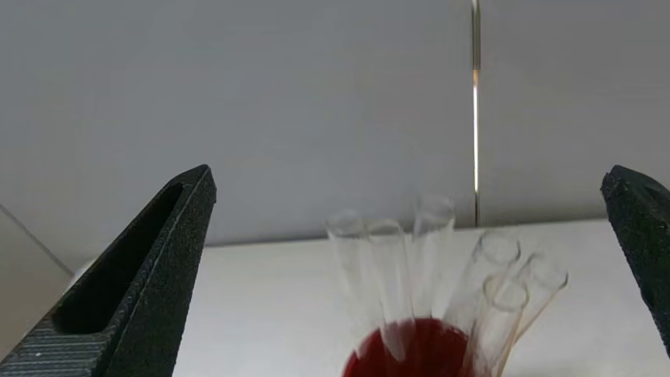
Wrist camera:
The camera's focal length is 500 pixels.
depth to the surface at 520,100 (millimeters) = 345
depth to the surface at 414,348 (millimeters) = 290
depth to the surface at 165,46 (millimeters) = 335
